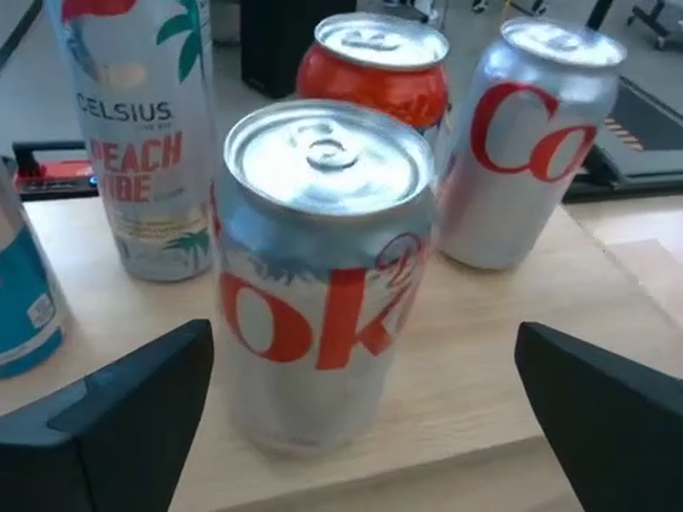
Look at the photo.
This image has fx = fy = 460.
### Looking at this photo, is the spot at (255, 91) farther from the camera than the spot at (208, 487)?
yes

### depth check: the Fanta at (372, 71) vs the spot at (628, 101), which is farther
the spot at (628, 101)

### Tell me the distance from the viewpoint to the Celsius at (150, 142).
about 181 mm

### What's the camera's distance to the spot at (91, 370)?
about 203 mm

### Checking: how far is the spot at (625, 22) from my camera right now?
about 3844 mm

### Given 68 mm, is the spot at (278, 167) nearer the camera than that?
no

### Range to the spot at (152, 482)?
about 76 mm

